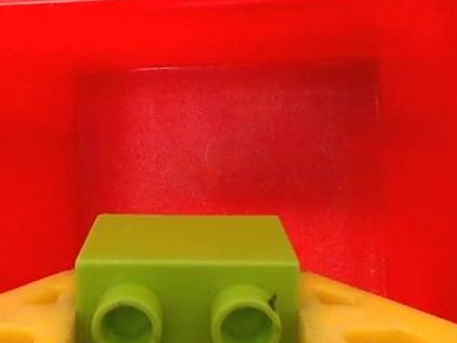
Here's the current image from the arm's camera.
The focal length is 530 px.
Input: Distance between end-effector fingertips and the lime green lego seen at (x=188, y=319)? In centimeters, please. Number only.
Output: 1.9
